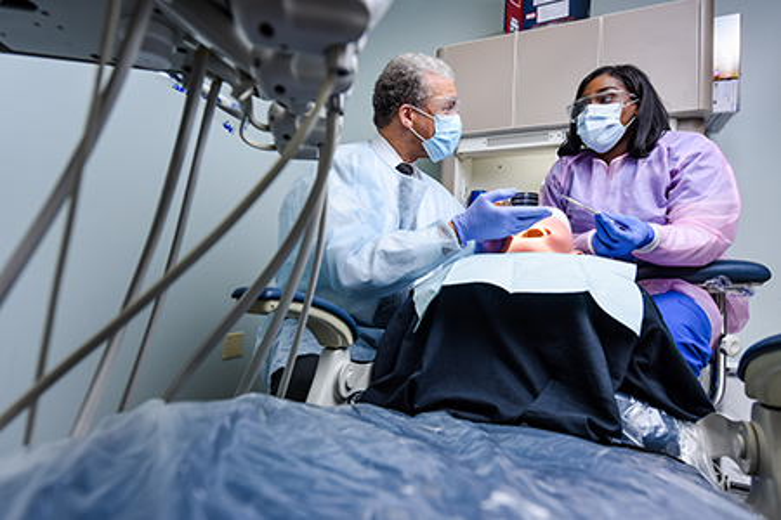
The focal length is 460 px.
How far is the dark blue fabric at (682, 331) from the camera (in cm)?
100.9
